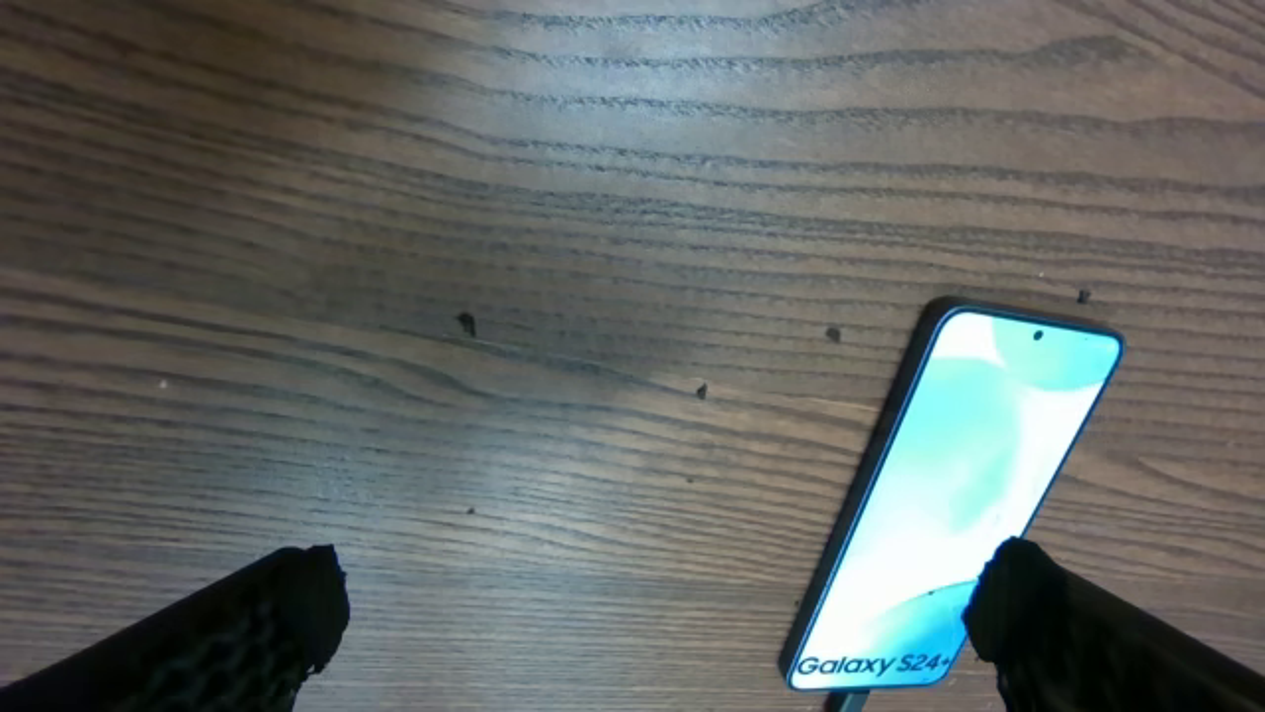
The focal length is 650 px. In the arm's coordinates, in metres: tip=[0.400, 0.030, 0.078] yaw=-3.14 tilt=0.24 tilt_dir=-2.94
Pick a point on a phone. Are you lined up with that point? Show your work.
Phone: at (1009, 366)
Spot straight below the gripper: (555, 358)
Offset right in the picture ≈ 0.141 m
Offset up in the picture ≈ -0.012 m
Picture right, in the arm's axes = (cos(yaw), sin(yaw)) = (cos(-3.14), sin(-3.14)) = (-1.000, -0.002)
Picture up, in the arm's axes = (-sin(yaw), cos(yaw)) = (0.002, -1.000)
Move = offset right · picture right + offset up · picture up = 0.141 · (-1.000, -0.002) + (-0.012) · (0.002, -1.000) = (-0.141, 0.012) m
Goal = tip + move = (0.400, 0.030) + (-0.141, 0.012) = (0.259, 0.042) m
Distance to move = √((-0.141)² + 0.012²) = 0.142 m
Lined up (within 0.02 m)? 0.142 ≥ 0.02, so no
